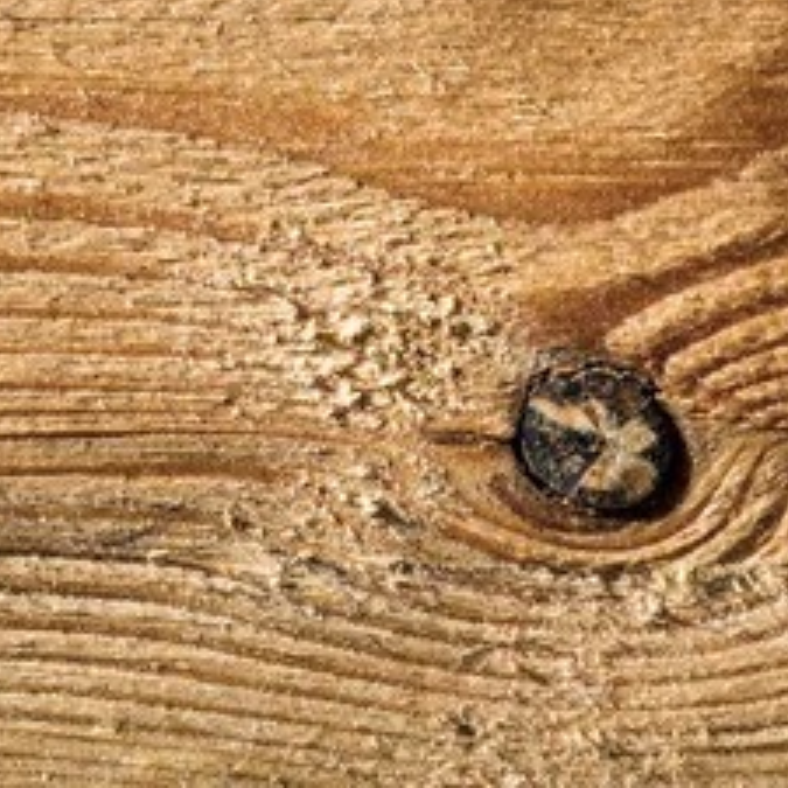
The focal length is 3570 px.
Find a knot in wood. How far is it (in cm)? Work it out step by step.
Position in the image: (597, 439)
Opposite edges: (530, 383), (667, 488)
Size in pixels = sqrt((667 - 530)^2 + (488 - 383)^2) = 173 px
True size: about 1.1 cm
Distance = focal length * true size / size in pixels = 3570 * 1.1 / 173 = 22.7 cm
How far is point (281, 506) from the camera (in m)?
0.24
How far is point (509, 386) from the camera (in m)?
0.24
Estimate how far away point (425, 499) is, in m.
0.24
